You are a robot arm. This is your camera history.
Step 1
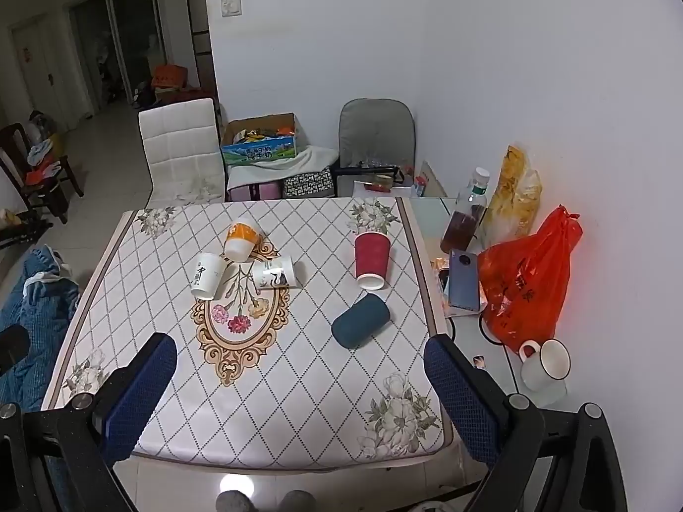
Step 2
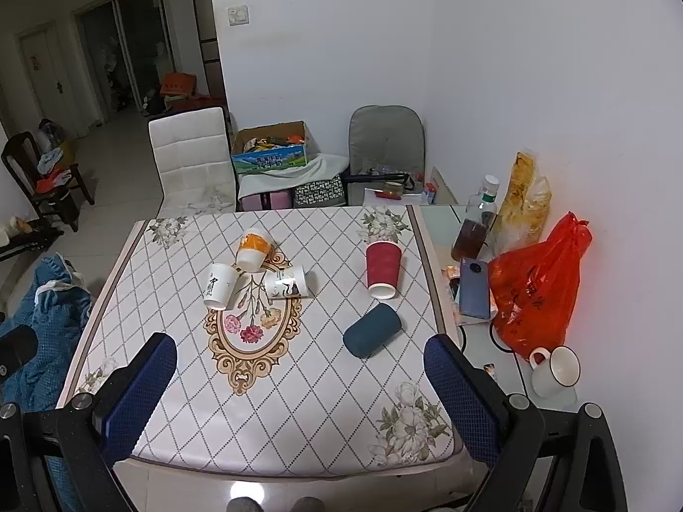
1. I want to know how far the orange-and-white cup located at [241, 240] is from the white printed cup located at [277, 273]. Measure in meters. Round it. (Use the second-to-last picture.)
The Euclidean distance from the orange-and-white cup located at [241, 240] to the white printed cup located at [277, 273] measures 0.13 m.
